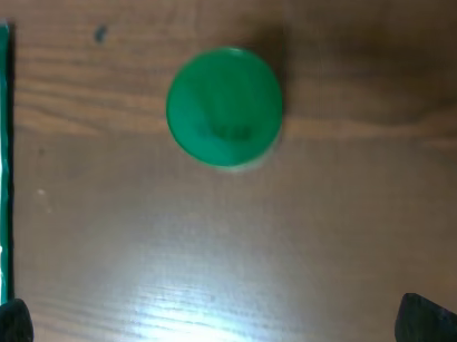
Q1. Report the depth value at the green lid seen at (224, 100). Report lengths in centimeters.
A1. That's 19.9 centimeters.

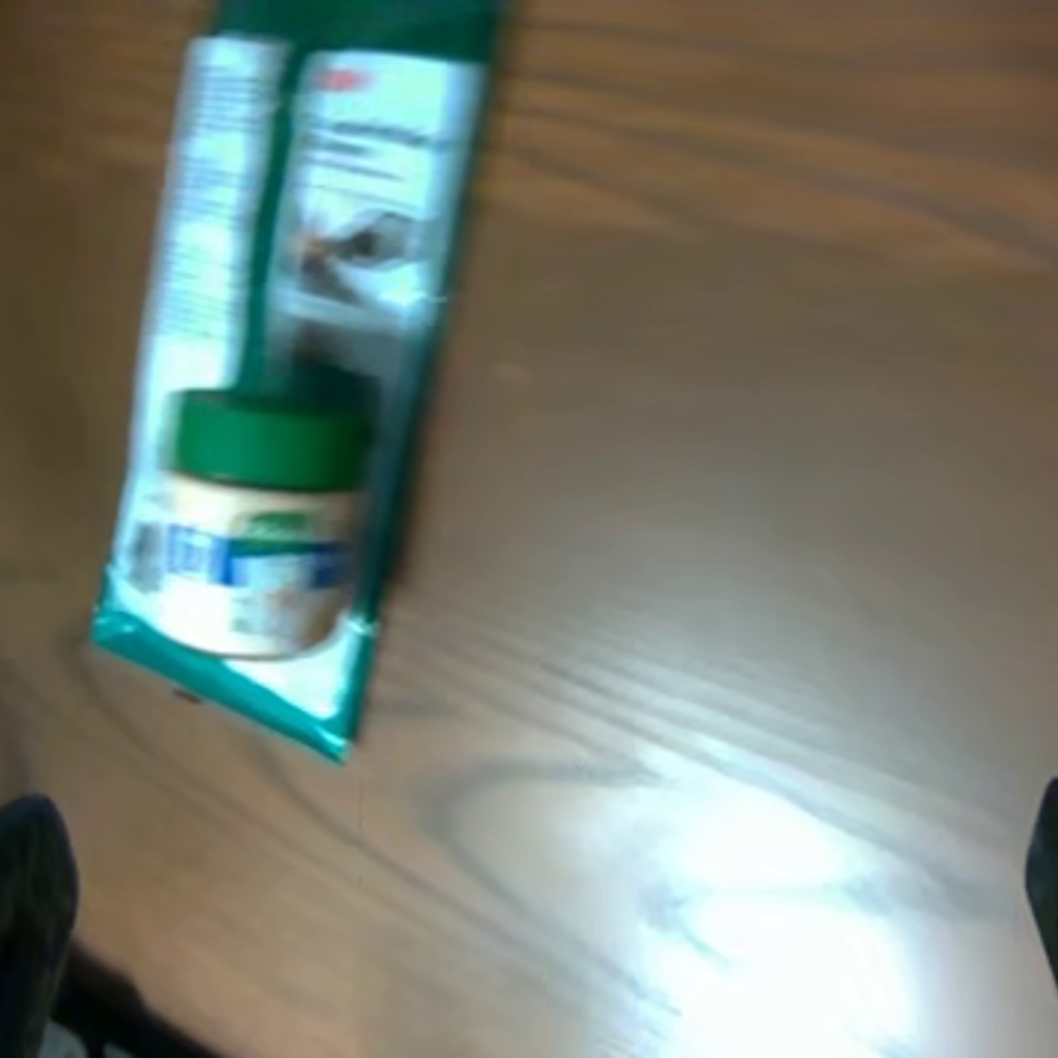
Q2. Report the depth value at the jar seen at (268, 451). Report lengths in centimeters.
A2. That's 30.4 centimeters.

